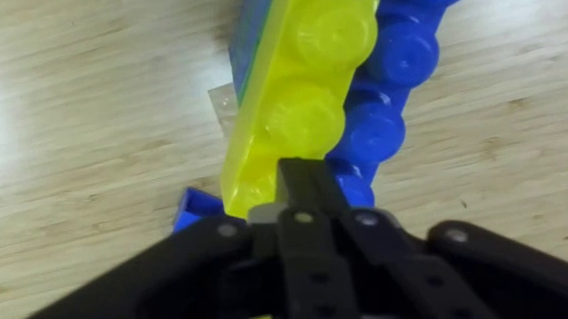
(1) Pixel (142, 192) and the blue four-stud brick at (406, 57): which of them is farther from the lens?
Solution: pixel (142, 192)
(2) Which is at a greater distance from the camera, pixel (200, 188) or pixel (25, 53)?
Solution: pixel (200, 188)
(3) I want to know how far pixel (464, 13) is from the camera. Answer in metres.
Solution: 0.373
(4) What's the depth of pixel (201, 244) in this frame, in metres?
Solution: 0.114
